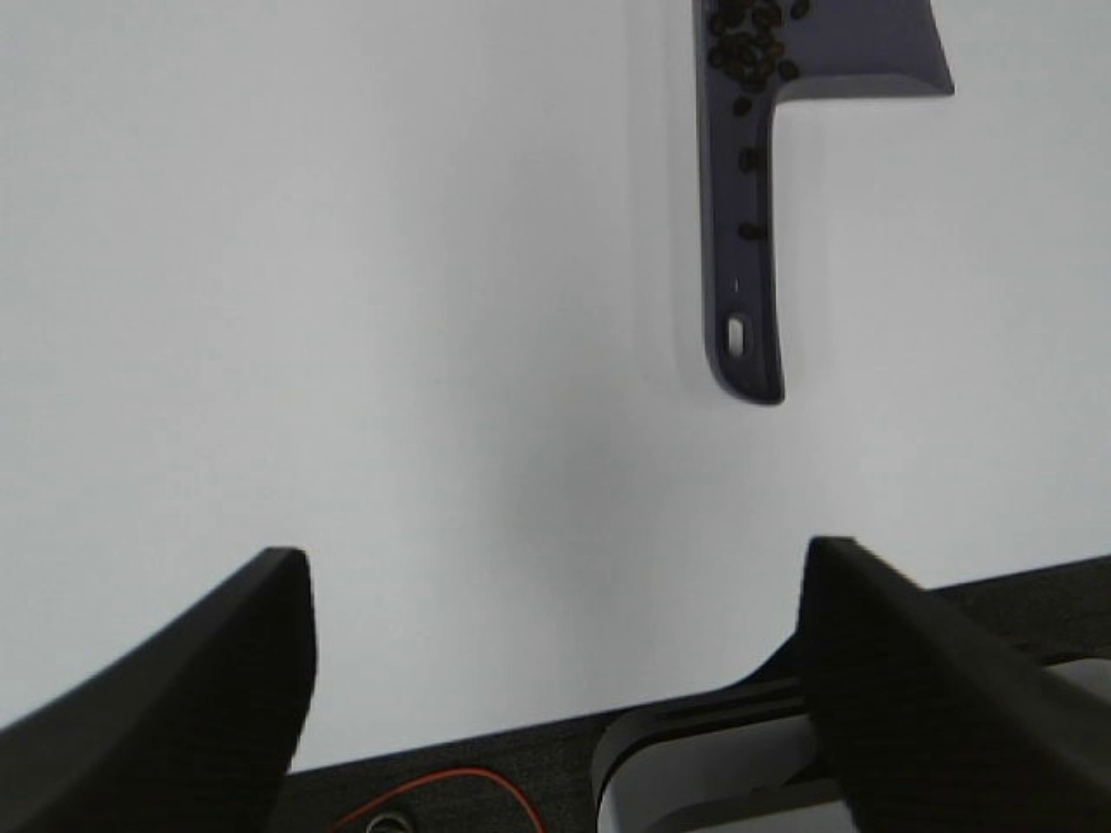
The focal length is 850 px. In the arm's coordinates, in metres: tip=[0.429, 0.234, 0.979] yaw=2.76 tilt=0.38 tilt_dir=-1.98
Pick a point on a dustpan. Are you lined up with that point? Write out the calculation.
Dustpan: pixel (745, 210)
Where the gripper would land: (533, 459)
Error right in the picture ≈ 0.093 m
Error up in the picture ≈ 0.113 m
Picture right, in the arm's axes = (cos(yaw), sin(yaw)) = (cos(2.76), sin(2.76)) = (-0.928, 0.372)
Picture up, in the arm's axes = (-sin(yaw), cos(yaw)) = (-0.372, -0.928)
Move = error right × picture right + error up × picture up = 0.093 × (-0.928, 0.372) + 0.113 × (-0.372, -0.928) = (-0.128, -0.070) m
New position = tip + move = (0.429, 0.234) + (-0.128, -0.070) = (0.301, 0.164) m
Distance to move = √((-0.128)² + (-0.070)²) = 0.146 m
Lined up (within 0.02 m)? 0.146 ≥ 0.02, so no
